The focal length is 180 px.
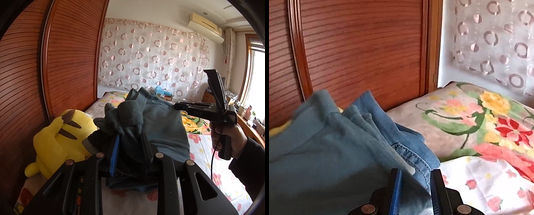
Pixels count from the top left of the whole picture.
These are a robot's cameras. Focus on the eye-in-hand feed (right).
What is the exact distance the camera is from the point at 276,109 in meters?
0.621

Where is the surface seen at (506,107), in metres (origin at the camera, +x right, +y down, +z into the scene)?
(0.586, -0.013, 0.920)

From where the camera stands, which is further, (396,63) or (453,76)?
(453,76)

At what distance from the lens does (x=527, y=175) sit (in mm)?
518

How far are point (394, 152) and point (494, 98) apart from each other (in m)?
1.025

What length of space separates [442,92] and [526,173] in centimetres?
63.0

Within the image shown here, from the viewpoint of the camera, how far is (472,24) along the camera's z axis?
1.615m

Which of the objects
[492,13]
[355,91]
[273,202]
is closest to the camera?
[273,202]

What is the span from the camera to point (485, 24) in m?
1.513

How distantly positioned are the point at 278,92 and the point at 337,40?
1.033ft

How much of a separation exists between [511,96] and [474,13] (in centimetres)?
90.9

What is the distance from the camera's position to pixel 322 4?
0.577m

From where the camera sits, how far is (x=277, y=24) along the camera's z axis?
509mm

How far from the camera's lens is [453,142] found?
0.647 meters

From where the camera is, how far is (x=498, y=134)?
2.368 feet

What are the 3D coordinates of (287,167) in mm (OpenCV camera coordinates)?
(-100, 48, 129)

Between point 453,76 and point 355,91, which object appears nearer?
point 355,91
